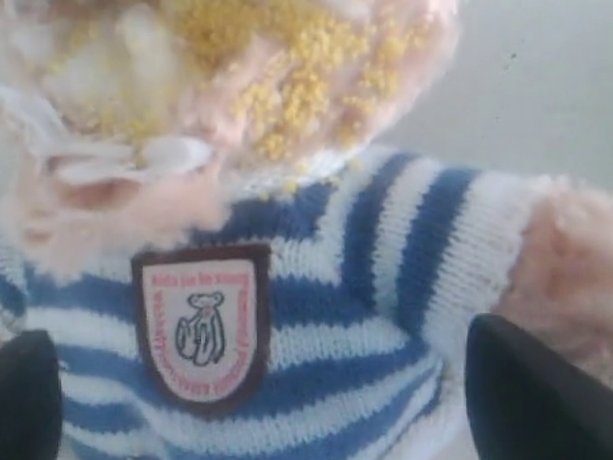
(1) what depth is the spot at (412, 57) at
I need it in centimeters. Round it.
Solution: 17 centimeters
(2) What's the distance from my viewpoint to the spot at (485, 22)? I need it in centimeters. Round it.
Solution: 24 centimeters
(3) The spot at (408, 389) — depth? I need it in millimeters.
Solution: 174 millimeters
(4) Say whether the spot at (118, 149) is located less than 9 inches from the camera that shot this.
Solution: yes
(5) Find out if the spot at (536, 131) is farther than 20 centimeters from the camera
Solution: yes
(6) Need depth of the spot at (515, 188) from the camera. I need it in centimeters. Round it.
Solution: 15 centimeters
